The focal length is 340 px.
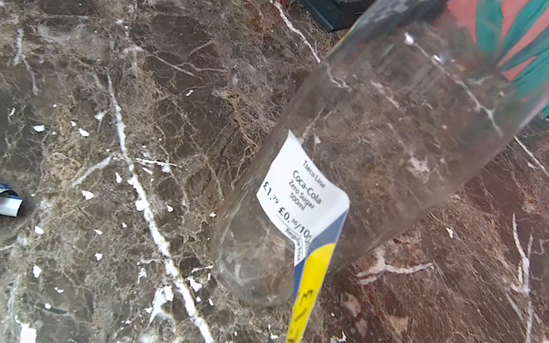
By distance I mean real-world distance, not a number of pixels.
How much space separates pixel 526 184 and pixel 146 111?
15.19 inches

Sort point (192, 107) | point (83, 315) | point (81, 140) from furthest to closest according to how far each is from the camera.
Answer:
1. point (192, 107)
2. point (81, 140)
3. point (83, 315)

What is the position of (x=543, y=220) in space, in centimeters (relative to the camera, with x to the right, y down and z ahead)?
(26.5, 4.4, 33.8)

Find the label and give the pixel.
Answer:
(301, 198)

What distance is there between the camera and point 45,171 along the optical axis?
0.24 meters

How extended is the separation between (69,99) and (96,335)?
0.18m

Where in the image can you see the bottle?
(401,106)

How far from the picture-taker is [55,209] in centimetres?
23.2

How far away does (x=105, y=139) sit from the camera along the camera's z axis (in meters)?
0.27

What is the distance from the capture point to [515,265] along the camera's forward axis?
29.8 centimetres

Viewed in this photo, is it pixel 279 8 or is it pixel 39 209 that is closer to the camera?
pixel 39 209

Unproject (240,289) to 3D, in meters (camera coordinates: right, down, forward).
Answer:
(-0.022, 0.070, 0.221)

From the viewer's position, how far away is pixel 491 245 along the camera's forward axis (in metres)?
0.30

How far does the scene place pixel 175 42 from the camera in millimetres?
353

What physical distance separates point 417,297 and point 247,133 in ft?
0.61

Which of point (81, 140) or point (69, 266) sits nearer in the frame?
point (69, 266)

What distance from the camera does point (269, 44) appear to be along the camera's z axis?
1.280 ft

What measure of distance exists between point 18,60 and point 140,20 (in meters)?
0.12

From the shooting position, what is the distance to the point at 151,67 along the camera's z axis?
0.33m
